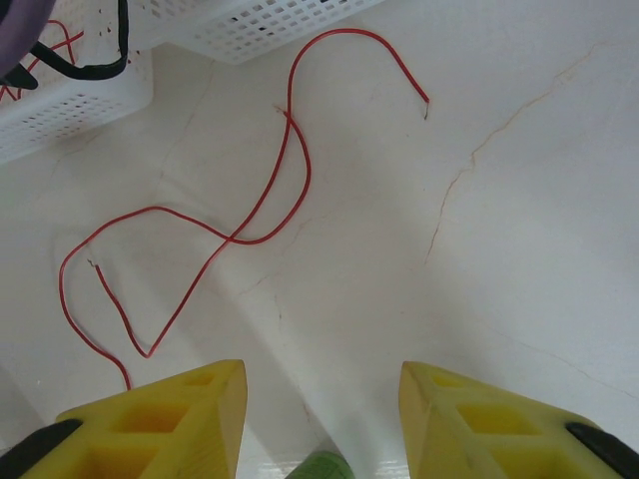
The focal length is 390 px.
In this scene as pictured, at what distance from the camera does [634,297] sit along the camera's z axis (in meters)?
0.235

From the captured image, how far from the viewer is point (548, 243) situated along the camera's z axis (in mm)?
256

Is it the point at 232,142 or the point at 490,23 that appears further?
the point at 232,142

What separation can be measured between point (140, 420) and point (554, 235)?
0.265 metres

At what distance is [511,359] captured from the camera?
25.6 centimetres

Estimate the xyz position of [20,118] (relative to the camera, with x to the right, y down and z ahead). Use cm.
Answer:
(-24.8, -10.1, 32.4)

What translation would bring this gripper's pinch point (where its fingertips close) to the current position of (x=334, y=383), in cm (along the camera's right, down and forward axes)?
(1.2, 7.6, 20.4)

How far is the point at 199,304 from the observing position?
35.2 centimetres

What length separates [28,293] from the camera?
0.441 meters

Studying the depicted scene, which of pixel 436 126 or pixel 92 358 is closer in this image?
pixel 436 126

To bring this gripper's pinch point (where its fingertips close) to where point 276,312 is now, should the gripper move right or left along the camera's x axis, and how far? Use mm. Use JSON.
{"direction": "left", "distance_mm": 35}

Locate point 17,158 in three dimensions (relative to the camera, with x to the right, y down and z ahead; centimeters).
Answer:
(-35.7, -9.7, 46.2)

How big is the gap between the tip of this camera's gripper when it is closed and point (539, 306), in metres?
0.214

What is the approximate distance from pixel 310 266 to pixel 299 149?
101 mm

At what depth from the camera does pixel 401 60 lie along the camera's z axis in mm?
308

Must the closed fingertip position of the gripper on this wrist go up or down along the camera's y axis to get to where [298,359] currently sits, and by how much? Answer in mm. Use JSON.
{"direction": "down", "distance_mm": 62}

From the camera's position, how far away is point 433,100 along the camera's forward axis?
29.5cm

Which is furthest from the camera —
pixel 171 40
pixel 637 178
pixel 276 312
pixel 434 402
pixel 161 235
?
pixel 161 235

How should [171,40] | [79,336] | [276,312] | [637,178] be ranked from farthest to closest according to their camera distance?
1. [79,336]
2. [276,312]
3. [171,40]
4. [637,178]

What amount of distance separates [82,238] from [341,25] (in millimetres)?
339

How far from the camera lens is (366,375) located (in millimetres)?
289

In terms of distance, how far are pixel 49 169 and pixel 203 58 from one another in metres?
0.232

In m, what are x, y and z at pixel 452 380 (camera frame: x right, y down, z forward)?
(0.028, 0.029, 0.081)

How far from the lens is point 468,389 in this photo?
0.248ft

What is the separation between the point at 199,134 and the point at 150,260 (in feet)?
0.431

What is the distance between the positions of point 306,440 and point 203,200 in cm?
22.4

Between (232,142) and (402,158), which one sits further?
(232,142)
